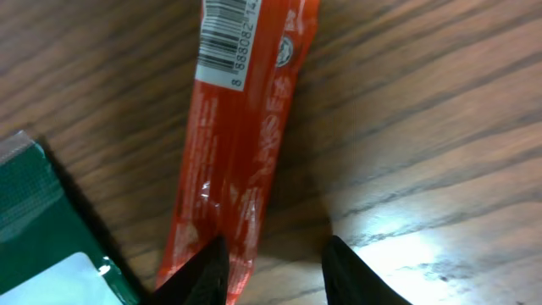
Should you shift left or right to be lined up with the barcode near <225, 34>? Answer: left
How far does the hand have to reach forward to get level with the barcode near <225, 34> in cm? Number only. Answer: 1.8
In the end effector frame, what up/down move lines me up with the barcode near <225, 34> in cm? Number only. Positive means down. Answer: -6.8
